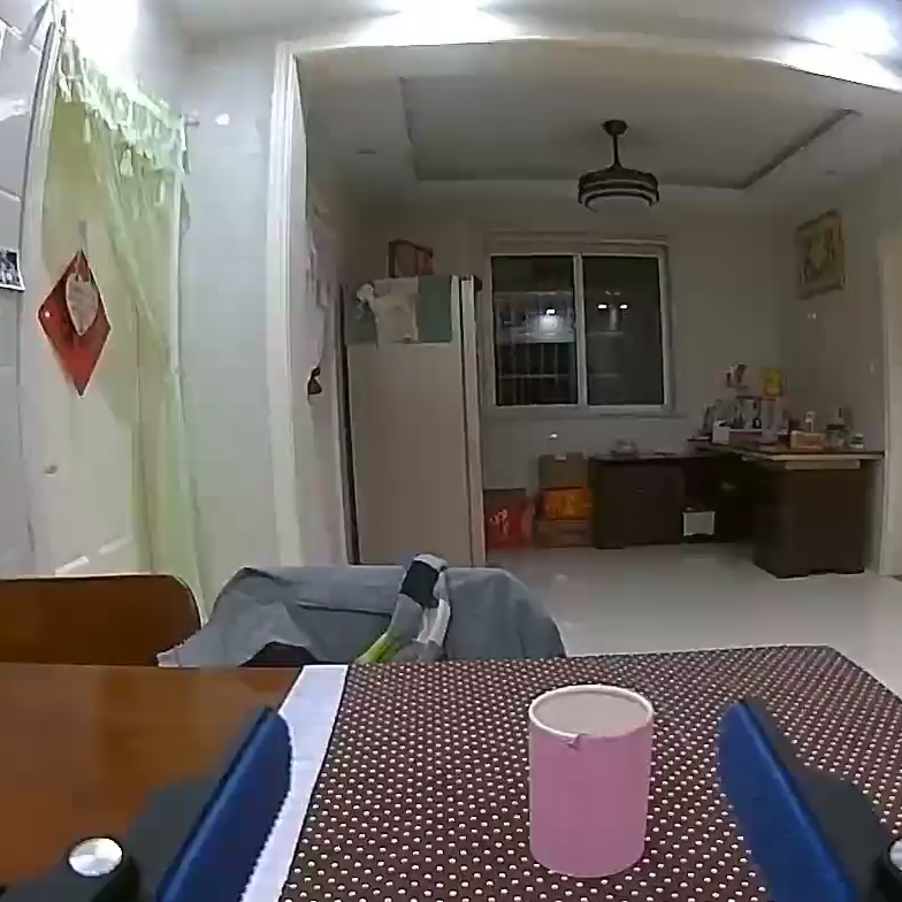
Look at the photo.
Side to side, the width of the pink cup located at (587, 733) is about 7.5 cm.
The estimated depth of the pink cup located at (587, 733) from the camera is 40.1 cm.
